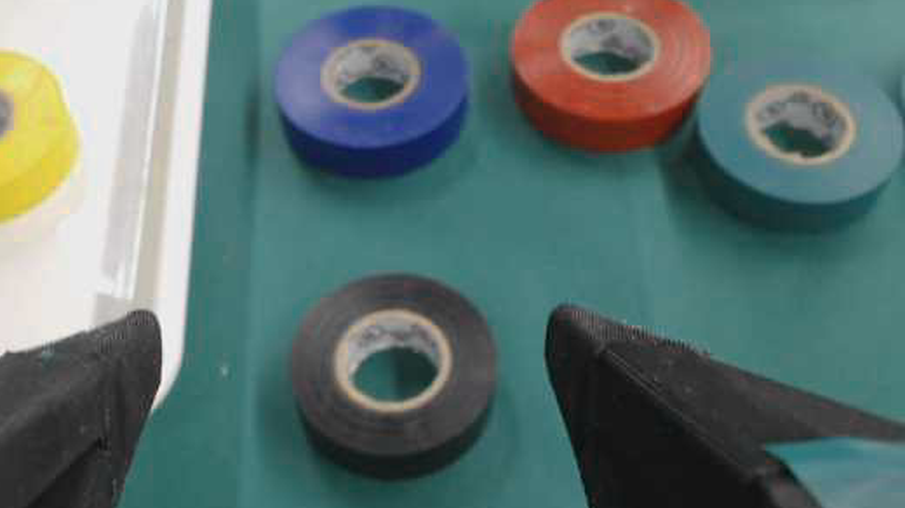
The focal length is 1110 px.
### What's the black tape's width, in m? Answer in JSON.
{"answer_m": 0.064}

### how far apart the teal roll at (x=803, y=140) and the black tape at (x=408, y=437)
Measure in m. Answer in JSON.
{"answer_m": 0.197}

